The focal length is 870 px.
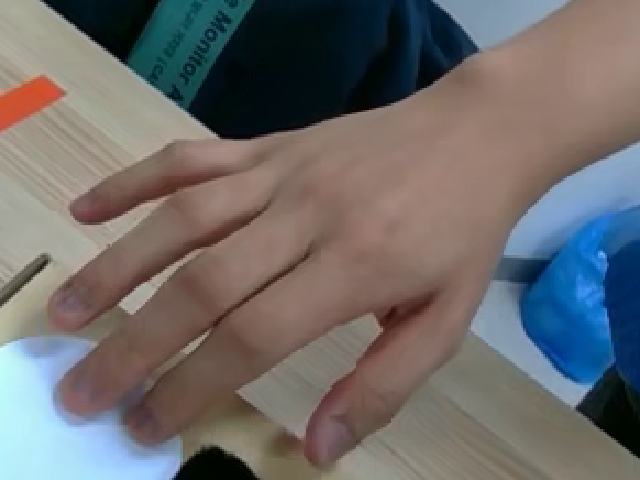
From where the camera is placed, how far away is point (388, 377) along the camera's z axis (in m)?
0.275

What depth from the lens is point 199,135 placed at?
56.6 cm

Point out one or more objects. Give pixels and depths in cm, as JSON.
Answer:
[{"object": "white flat plastic paddle", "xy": [47, 456], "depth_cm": 25.1}]

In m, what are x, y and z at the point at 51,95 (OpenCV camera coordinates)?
(-0.160, -0.086, 0.516)

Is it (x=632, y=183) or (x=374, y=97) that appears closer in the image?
(x=374, y=97)

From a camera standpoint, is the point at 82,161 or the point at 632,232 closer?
the point at 82,161

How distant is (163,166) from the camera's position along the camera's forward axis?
30.3 centimetres

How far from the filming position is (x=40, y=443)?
0.253 metres

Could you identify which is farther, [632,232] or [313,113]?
[632,232]

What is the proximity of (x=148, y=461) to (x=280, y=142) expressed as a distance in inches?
4.51

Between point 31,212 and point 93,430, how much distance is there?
0.702ft

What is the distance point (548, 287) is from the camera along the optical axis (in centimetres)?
189.0

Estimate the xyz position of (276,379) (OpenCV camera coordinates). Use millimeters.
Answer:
(-24, 74, 460)

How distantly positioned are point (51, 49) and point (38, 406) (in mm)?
343

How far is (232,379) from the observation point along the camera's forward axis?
262mm

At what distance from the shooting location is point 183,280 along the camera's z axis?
260 millimetres

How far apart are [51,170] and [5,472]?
262mm

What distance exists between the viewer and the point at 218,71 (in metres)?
0.599
